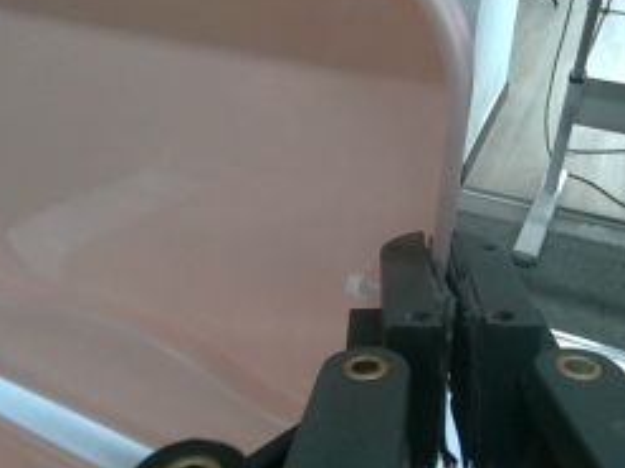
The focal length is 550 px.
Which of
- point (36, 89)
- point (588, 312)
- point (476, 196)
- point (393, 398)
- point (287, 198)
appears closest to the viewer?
point (393, 398)

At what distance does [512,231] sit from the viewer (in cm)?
152.3

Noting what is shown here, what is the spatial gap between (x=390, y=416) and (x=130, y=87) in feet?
0.501

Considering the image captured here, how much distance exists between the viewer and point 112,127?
7.51 inches

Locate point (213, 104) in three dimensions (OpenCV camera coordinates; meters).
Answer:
(-0.029, -0.038, 0.171)

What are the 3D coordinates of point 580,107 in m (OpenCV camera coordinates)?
(0.751, -0.357, 1.458)

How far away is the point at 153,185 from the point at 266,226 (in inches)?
1.73

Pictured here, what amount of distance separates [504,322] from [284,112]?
102 mm

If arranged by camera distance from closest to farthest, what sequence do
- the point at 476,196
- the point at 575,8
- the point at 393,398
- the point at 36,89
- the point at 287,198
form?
the point at 393,398, the point at 287,198, the point at 36,89, the point at 476,196, the point at 575,8

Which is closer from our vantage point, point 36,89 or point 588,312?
point 36,89

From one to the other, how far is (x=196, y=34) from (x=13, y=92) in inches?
3.12

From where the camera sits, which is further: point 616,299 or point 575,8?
point 575,8

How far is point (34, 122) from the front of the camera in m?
0.206

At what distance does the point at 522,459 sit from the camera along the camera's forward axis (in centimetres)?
7.4

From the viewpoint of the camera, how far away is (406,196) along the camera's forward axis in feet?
0.464

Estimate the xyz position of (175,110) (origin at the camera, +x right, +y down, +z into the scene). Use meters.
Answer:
(-0.041, -0.038, 0.177)

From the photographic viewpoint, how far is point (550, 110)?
212.0 centimetres

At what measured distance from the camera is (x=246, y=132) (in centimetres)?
16.8

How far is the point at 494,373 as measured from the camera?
0.247 feet

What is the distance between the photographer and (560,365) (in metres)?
0.068

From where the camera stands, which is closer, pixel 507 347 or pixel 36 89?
pixel 507 347

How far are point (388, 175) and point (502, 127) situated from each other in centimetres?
204.4
